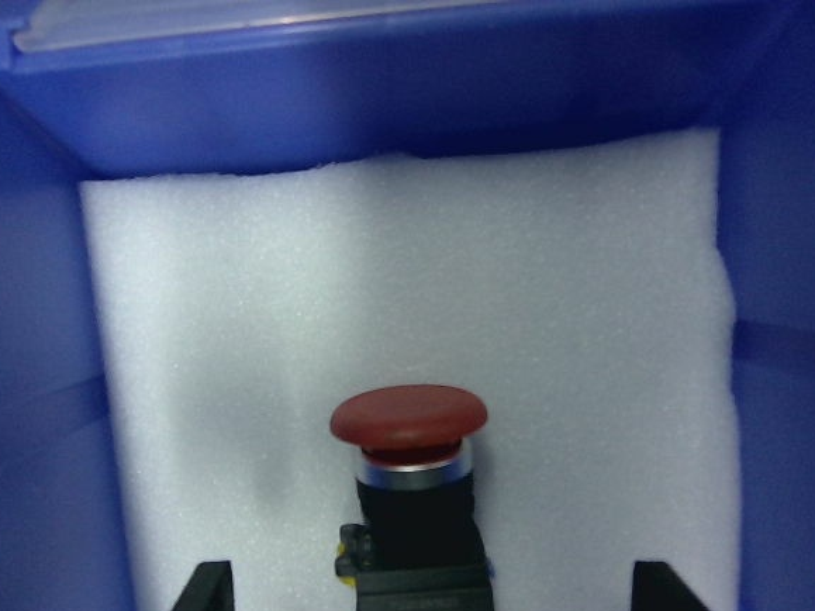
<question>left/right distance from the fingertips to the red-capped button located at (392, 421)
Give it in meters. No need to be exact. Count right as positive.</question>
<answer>-0.01</answer>
